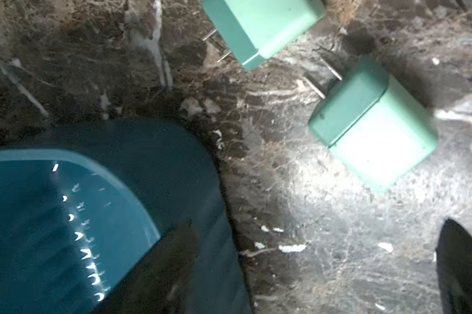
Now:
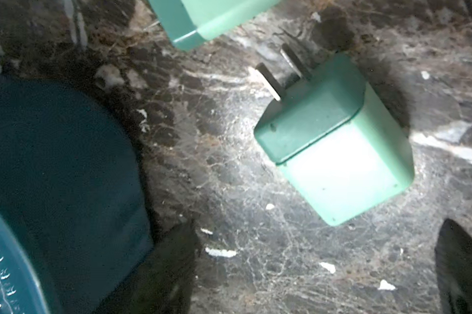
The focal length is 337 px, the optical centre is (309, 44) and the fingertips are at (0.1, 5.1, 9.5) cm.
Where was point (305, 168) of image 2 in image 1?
[351, 146]
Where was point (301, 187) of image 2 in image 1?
[349, 164]
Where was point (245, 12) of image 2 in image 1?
[291, 33]
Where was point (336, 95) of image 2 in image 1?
[366, 82]
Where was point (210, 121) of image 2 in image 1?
[271, 130]
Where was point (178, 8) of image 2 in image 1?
[244, 38]
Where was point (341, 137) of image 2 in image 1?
[375, 114]
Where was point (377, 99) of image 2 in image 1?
[400, 85]
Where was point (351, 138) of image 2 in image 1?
[383, 114]
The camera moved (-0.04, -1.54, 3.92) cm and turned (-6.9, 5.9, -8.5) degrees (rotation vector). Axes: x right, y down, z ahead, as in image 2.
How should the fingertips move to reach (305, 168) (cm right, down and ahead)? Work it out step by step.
In image 1: (351, 146)
Lens distortion: small
Without the rotation = (351, 146) rotated by (6.9, -5.9, 8.5) degrees = (303, 105)
Shift in y = 105 - 168 = -63 px
Pixels from centre = 105 - 44 = 61 px
Depth = (focal length × move down - pixels from centre × move ahead) / shift = (337 × (-1.54) - 61 × 3.92) / (-63) = (-518.98 - 239.12) / (-63) = -758.1 / (-63) = 12.0 cm
Right of the camera ≈ -0.1 cm
Down from the camera ≈ 4.1 cm
From the fingertips = (right, down, depth) - fingertips = (-0.1, 4.1, 12.0) - (0.1, 5.1, 9.5) = (-0.2, -1.0, 2.5) cm
If I closed now, would that point be between the fingertips? no
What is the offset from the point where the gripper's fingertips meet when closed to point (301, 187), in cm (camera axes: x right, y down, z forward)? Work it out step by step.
In image 1: (349, 164)
Lens distortion: small
Without the rotation = (349, 164) rotated by (6.9, -5.9, 8.5) degrees = (299, 121)
Shift in y = 121 - 187 = -66 px
Pixels from centre = 121 - 44 = 77 px
Depth = (focal length × move down - pixels from centre × move ahead) / shift = (337 × (-1.54) - 77 × 3.92) / (-66) = (-518.98 - 301.84) / (-66) = -820.82 / (-66) = 12.4 cm
Right of the camera ≈ -0.3 cm
Down from the camera ≈ 4.9 cm
From the fingertips = (right, down, depth) - fingertips = (-0.3, 4.9, 12.4) - (0.1, 5.1, 9.5) = (-0.4, -0.2, 2.9) cm
If I closed now, would that point be between the fingertips? no
